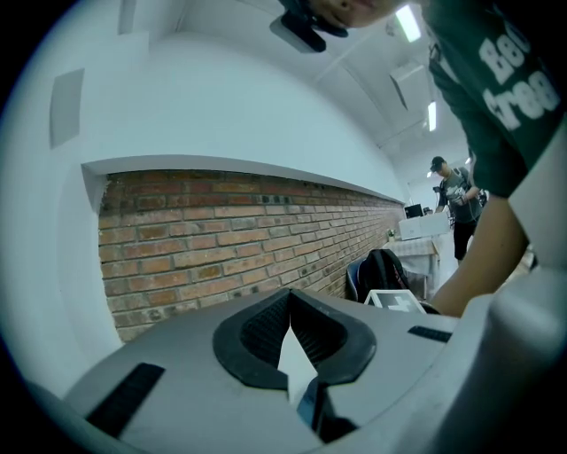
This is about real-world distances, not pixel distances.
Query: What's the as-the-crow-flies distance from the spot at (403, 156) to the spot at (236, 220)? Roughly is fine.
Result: approx 5.11 m
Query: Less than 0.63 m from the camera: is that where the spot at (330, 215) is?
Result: no
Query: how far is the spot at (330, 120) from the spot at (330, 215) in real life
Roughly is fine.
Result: About 1.00 m.
